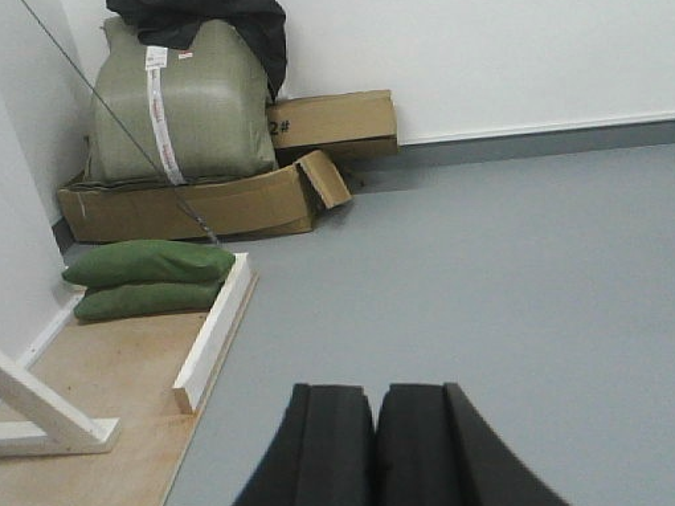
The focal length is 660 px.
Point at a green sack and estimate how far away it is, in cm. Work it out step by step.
Pixel: (135, 260)
Opposite edges: (71, 265), (234, 258)
Span in pixels = sqrt((234 - 71)^2 + (265 - 258)^2) = 163 px
Actual span: about 45.6 cm
Distance from the camera = focal length * actual span / span in pixels = 660 * 45.6 / 163 = 184.6 cm
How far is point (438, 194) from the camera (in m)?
2.503
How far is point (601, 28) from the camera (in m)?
2.477
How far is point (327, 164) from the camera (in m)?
2.430
